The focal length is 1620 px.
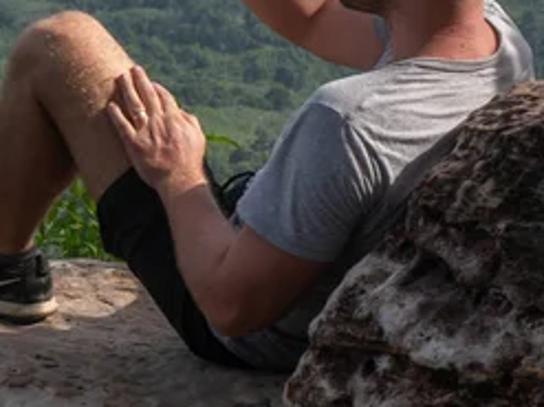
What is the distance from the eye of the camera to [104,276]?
16.9 feet

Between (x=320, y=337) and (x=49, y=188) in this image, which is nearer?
(x=320, y=337)

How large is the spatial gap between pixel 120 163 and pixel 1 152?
36cm

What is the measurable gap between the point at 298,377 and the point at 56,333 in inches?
41.9

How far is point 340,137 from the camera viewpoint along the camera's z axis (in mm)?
3530

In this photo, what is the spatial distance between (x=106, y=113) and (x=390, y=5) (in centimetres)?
79

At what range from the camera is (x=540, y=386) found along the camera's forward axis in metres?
3.18

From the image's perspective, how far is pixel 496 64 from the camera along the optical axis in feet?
12.6

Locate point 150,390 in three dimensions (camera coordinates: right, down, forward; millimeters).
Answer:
(-302, 466, 4064)

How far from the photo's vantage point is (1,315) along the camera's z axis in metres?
4.49

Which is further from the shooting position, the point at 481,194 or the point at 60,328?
the point at 60,328

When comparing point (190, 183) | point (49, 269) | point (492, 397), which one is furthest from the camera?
point (49, 269)

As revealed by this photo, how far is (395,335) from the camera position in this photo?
134 inches

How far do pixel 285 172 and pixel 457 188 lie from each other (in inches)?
14.9

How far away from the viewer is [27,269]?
446 cm

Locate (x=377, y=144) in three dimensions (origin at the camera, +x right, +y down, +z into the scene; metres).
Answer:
(0.23, -0.13, 3.58)

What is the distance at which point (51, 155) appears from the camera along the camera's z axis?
13.8 ft

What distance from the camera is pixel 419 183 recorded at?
11.6ft

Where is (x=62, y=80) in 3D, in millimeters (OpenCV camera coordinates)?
(-519, -306, 4017)

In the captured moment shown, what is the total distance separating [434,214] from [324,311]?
330mm

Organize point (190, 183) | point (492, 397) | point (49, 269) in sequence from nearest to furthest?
point (492, 397)
point (190, 183)
point (49, 269)

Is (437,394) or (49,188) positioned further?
(49,188)

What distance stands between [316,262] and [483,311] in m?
0.46
